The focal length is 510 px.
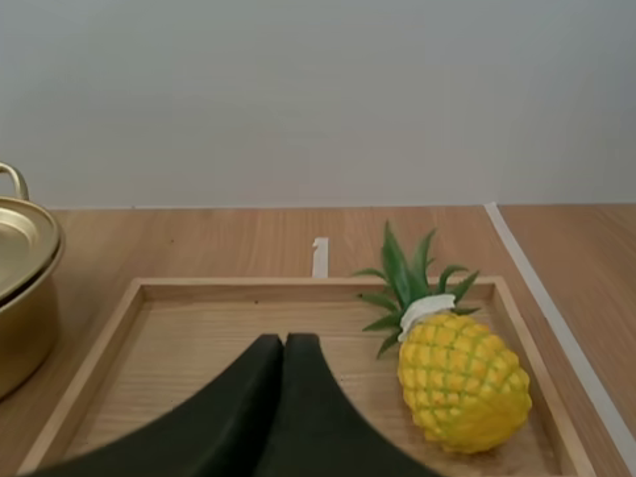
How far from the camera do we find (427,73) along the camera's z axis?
1.425 ft

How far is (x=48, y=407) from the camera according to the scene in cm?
30.5

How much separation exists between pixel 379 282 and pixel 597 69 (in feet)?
0.918

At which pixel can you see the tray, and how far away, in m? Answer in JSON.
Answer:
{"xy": [316, 286], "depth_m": 0.359}

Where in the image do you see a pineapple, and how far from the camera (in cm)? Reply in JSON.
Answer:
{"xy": [462, 382], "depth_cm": 23.1}

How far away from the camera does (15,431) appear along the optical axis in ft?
0.955

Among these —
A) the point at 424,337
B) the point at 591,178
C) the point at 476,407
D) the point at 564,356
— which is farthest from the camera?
the point at 591,178

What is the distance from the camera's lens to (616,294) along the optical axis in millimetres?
376

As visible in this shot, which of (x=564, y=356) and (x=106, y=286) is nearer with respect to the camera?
(x=564, y=356)

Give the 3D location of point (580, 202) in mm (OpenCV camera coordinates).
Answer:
(264, -36, 498)

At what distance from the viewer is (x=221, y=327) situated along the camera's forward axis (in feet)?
1.132

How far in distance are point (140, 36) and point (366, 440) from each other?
434mm

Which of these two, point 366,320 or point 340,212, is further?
point 340,212

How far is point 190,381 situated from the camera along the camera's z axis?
306mm

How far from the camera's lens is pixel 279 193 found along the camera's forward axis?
50.1 cm

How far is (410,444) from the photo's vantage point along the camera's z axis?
0.864 ft

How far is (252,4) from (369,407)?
1.051 feet

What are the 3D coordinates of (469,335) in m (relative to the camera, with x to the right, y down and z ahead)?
(0.074, 0.047, 0.248)

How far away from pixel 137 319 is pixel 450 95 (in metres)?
0.315
